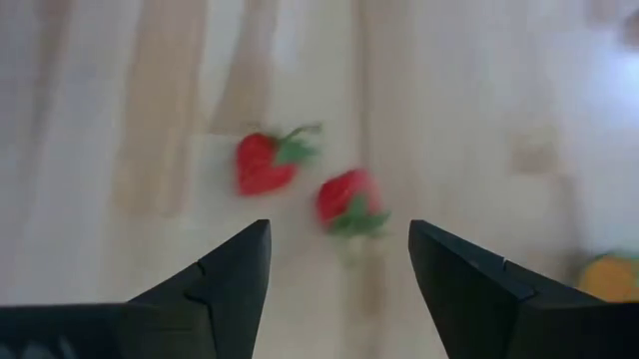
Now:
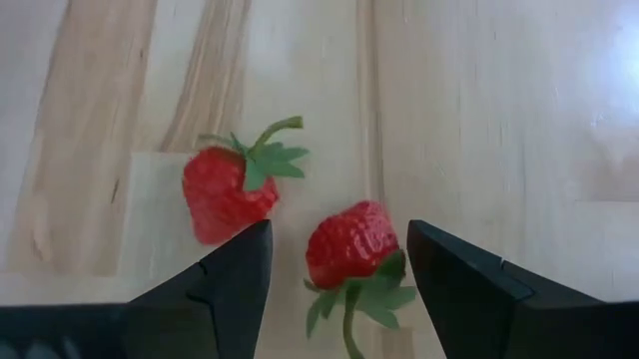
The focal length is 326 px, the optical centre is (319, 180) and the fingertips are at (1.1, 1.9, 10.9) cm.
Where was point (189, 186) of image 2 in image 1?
[237, 160]
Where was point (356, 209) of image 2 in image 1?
[350, 175]
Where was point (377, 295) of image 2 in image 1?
[363, 230]
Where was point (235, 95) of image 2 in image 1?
[265, 89]
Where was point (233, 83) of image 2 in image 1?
[263, 81]
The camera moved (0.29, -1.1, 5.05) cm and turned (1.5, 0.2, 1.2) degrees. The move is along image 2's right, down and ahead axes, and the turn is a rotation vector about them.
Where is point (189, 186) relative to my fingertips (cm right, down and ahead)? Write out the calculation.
In image 1: (237, 160)
Lens distortion: small
Corrected for the turn = (237, 160) rotated by (-1.5, -0.2, -1.2) degrees = (236, 170)
Shift in x = 236 - 189 = 47 px
Pixels from centre = 236 - 319 = -83 px
Depth = (focal length · move right - pixels from centre · move ahead) / shift = (326 · 0.29 - (-83) · 5.05) / 47 = (94.54 - (-419.15)) / 47 = 513.69 / 47 = 10.9 cm
Right of the camera = (x - centre x) · depth / focal length = (189 - 319) · 10.9 / 326 = -4.3 cm
Down from the camera = (y - centre y) · depth / focal length = (186 - 180) · 10.9 / 326 = 0.2 cm
Offset = (right, down, depth) - fingertips = (-4.3, 0.2, 10.9) - (1.1, 1.9, 10.9) = (-5.4, -1.7, 0.0) cm
Would closing now pinch that exact spot? no
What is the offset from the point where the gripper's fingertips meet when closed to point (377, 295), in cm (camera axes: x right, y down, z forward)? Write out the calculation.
In image 1: (363, 230)
Lens distortion: small
Corrected for the turn = (363, 230) rotated by (-1.5, -0.2, -1.2) degrees = (363, 238)
Shift in y = 238 - 295 = -57 px
Pixels from centre = 238 - 180 = 58 px
Depth = (focal length · move down - pixels from centre · move ahead) / shift = (326 · (-1.1) - 58 · 5.05) / (-57) = (-358.6 - 292.9) / (-57) = -651.5 / (-57) = 11.4 cm
Right of the camera = (x - centre x) · depth / focal length = (377 - 319) · 11.4 / 326 = 2.0 cm
Down from the camera = (y - centre y) · depth / focal length = (295 - 180) · 11.4 / 326 = 4.0 cm
Offset = (right, down, depth) - fingertips = (2.0, 4.0, 11.4) - (1.1, 1.9, 10.9) = (0.9, 2.1, 0.5) cm
Would closing now pinch that exact spot? no
